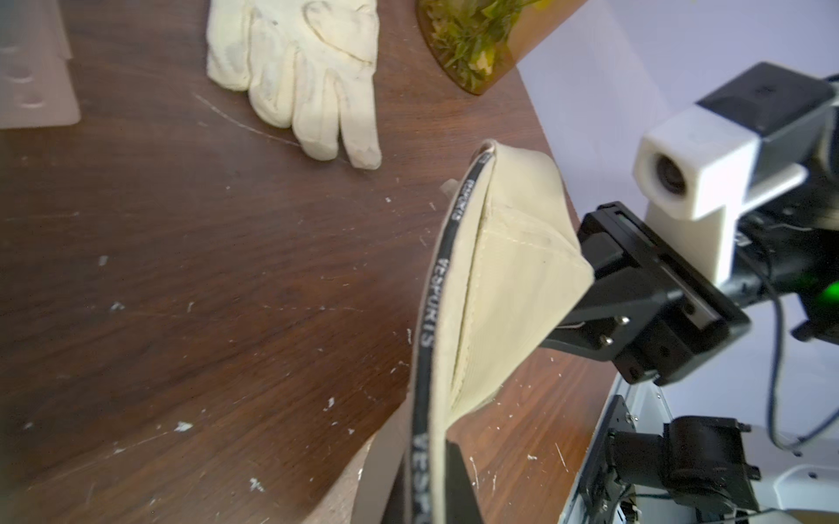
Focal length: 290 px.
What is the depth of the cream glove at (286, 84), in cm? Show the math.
Real size ~ 13.4 cm
Edge pixels: (219, 84), (372, 84)
Apparent size = 372 - 219 = 153 px
Distance from the camera = focal length * real size / apparent size = 290 * 13.4 / 153 = 25.4 cm
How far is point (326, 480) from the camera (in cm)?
19.2
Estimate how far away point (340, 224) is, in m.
0.243
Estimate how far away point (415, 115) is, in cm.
33.9
